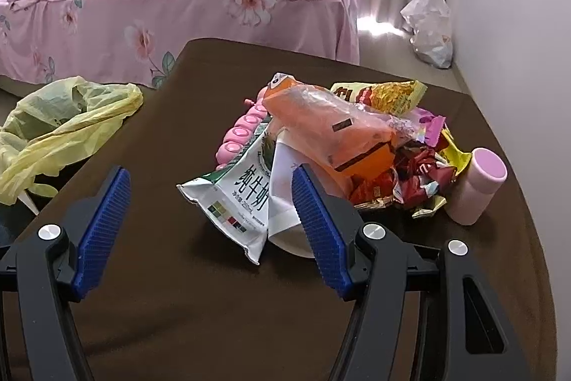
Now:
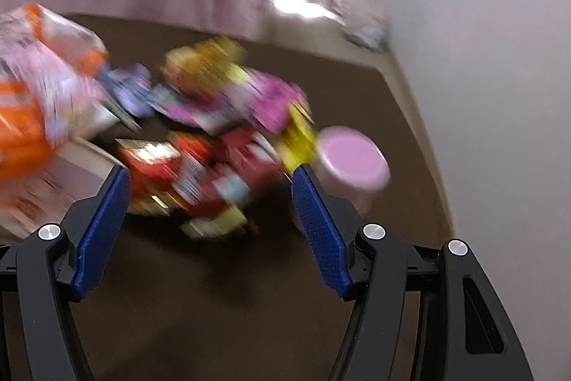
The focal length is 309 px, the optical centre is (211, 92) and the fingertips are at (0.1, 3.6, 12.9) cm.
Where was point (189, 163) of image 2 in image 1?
[393, 170]
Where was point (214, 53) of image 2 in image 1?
[407, 88]
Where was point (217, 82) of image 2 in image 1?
[406, 110]
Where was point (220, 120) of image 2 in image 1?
[405, 139]
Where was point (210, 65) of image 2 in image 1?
[404, 98]
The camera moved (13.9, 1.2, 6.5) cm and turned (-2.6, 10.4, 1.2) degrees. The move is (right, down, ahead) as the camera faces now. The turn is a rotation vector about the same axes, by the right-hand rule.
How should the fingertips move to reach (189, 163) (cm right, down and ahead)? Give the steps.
In image 1: (393, 170)
Lens distortion: too large to triangulate
Depth ≈ 20.0 cm
Right of the camera = (x - centre x) * depth / focal length = (189 - 211) * 20.0 / 309 = -1.4 cm
Down from the camera = (y - centre y) * depth / focal length = (163 - 92) * 20.0 / 309 = 4.6 cm
Offset = (right, down, depth) - fingertips = (-1.4, 4.6, 20.0) - (0.1, 3.6, 12.9) = (-1.5, 1.0, 7.1) cm
Between the fingers? no
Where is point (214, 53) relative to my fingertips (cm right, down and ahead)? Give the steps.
In image 1: (407, 88)
Lens distortion: too large to triangulate
Depth ≈ 23.5 cm
Right of the camera = (x - centre x) * depth / focal length = (214 - 211) * 23.5 / 309 = 0.2 cm
Down from the camera = (y - centre y) * depth / focal length = (53 - 92) * 23.5 / 309 = -3.0 cm
Offset = (right, down, depth) - fingertips = (0.2, -3.0, 23.5) - (0.1, 3.6, 12.9) = (0.1, -6.6, 10.6) cm
Between the fingers? no
